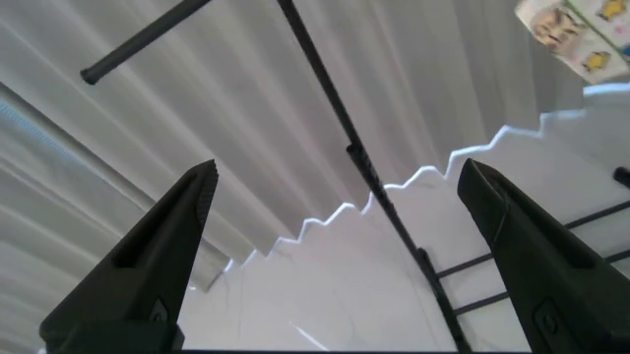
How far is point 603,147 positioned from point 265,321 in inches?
58.04

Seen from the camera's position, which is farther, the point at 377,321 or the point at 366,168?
the point at 377,321

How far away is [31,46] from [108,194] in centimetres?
59.7

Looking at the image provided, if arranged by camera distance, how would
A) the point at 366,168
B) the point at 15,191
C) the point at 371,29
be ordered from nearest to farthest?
1. the point at 366,168
2. the point at 371,29
3. the point at 15,191

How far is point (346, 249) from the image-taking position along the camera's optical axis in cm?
141.6

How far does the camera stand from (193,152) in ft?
4.08

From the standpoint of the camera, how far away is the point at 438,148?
4.566 ft

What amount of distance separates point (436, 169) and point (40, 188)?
166.8cm

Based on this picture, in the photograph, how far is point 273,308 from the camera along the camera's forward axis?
4.578 feet

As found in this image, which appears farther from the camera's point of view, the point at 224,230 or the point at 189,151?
the point at 224,230

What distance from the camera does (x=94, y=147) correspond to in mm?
1171

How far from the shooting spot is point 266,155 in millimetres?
1317

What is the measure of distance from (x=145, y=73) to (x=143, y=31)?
1.823ft

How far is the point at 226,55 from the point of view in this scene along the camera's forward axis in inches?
41.73

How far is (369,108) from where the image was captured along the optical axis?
1.26m

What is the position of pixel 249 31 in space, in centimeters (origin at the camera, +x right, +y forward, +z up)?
(-20.5, 102.6, 47.0)

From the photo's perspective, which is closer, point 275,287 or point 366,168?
point 366,168

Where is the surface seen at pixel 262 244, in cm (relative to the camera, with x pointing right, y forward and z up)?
(-25.2, 158.8, -32.9)

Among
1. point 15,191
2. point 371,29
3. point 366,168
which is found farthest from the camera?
point 15,191

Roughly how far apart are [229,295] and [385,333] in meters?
0.80

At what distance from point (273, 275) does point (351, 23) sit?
112.5cm

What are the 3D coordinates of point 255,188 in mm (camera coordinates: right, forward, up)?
(-250, 1387, -45)

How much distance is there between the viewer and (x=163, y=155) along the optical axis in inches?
47.87
